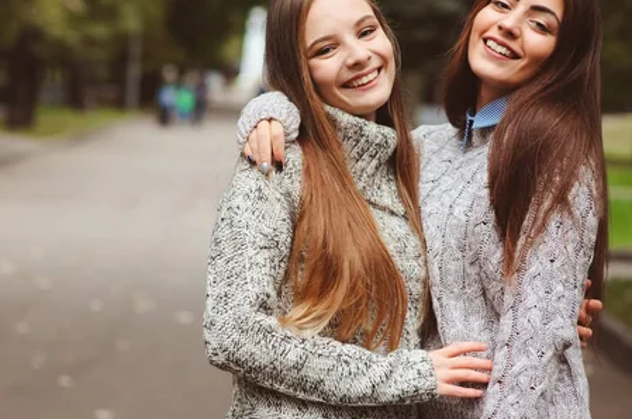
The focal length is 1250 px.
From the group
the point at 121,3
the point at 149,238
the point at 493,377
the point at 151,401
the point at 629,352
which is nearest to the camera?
the point at 493,377

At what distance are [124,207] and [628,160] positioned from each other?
2395cm

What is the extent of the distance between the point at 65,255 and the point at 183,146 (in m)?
22.3

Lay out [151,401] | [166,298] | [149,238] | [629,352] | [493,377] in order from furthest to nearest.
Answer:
[149,238]
[166,298]
[629,352]
[151,401]
[493,377]

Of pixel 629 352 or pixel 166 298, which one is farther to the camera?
pixel 166 298

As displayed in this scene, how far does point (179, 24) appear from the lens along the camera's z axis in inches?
2408

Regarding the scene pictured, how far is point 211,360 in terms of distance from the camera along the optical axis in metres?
2.45

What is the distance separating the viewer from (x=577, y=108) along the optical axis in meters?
2.61

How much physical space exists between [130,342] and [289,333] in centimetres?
669

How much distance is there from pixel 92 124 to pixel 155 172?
16.2 m

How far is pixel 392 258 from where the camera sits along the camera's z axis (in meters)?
2.54

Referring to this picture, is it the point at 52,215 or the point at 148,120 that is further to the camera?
the point at 148,120

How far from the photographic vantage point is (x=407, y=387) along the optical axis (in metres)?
2.44

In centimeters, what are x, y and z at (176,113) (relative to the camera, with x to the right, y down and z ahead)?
(-546, -378, 4883)

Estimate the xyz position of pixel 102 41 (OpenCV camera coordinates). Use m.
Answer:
(-7.00, -5.51, 40.78)

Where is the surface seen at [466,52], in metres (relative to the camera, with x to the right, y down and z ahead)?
(0.36, -0.38, 2.99)

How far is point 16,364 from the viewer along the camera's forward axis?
8.07m

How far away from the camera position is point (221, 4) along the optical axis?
60.9 metres

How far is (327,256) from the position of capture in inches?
96.4

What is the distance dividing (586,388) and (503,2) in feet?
2.85

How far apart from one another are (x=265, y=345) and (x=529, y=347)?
0.51 metres

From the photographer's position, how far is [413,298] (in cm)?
260
